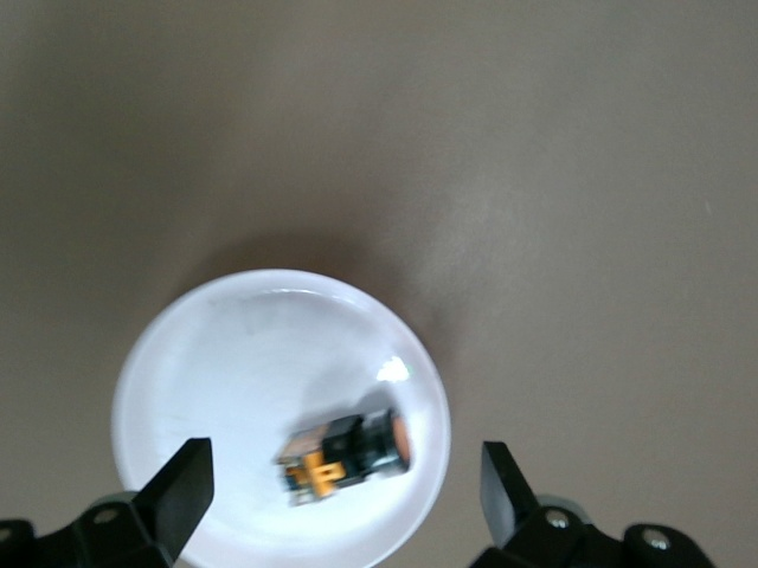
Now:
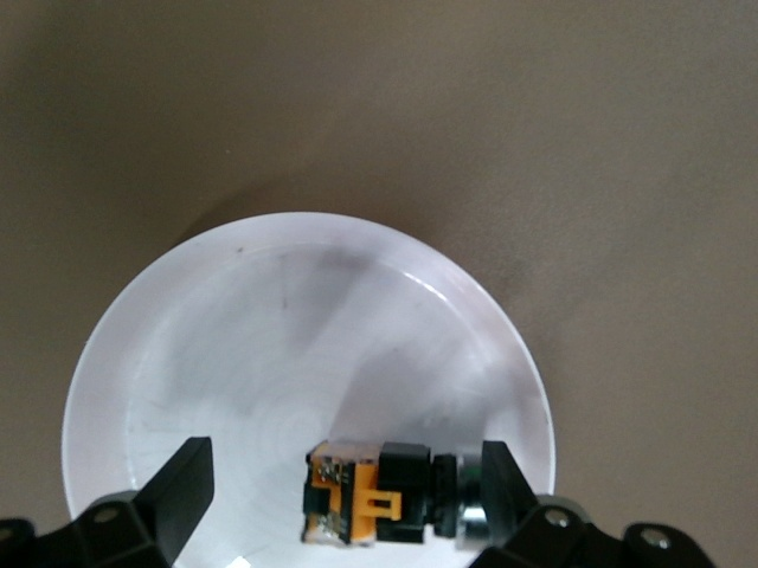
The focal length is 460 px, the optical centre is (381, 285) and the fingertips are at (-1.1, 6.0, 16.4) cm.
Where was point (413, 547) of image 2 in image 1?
[360, 485]
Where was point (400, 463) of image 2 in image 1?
[334, 441]
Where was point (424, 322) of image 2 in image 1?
[348, 333]
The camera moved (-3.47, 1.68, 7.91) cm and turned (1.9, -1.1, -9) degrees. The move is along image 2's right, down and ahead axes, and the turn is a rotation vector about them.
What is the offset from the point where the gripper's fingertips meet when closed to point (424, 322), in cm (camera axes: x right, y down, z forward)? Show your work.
Same point in image 1: (348, 333)
Lens distortion: small
Corrected for the turn = (348, 333) rotated by (-1.9, 1.1, 9) degrees = (348, 343)
Parallax in x = 348 - 424 = -76 px
Pixels from centre = 348 - 381 = -33 px
Depth = (focal length * move right - pixels from centre * move ahead) / parallax = (460 * (-3.47) - (-33) * 7.91) / (-76) = (-1596.2 - (-261.03)) / (-76) = -1335.17 / (-76) = 17.6 cm
Right of the camera = (x - centre x) * depth / focal length = (424 - 381) * 17.6 / 460 = 1.6 cm
Down from the camera = (y - centre y) * depth / focal length = (322 - 285) * 17.6 / 460 = 1.4 cm
From the fingertips = (right, down, depth) - fingertips = (1.6, 1.4, 17.6) - (-1.1, 6.0, 16.4) = (2.7, -4.6, 1.2) cm
Between the fingers? no
